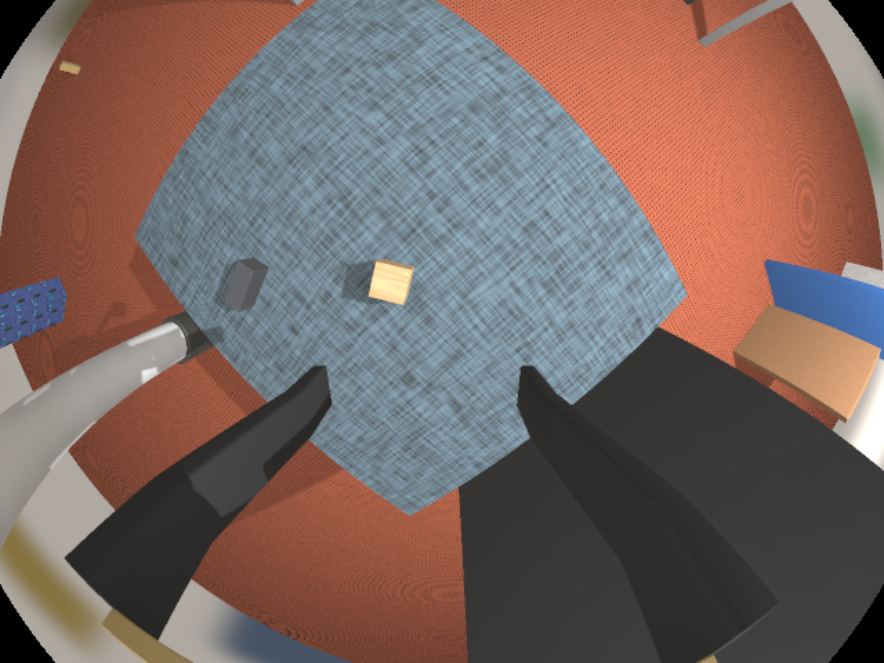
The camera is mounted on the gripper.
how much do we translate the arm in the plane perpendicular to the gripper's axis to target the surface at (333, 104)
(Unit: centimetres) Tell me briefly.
Just 14.7 cm left and 27.0 cm up.
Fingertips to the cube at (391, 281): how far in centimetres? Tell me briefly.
About 26.6 cm from the cube at (391, 281).
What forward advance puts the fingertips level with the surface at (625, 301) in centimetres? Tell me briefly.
30.8 cm more.
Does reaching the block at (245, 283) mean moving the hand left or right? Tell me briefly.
My answer: left.
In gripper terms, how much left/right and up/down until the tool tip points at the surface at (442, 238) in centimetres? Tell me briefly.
Approximately 0.7 cm right and 6.5 cm up.
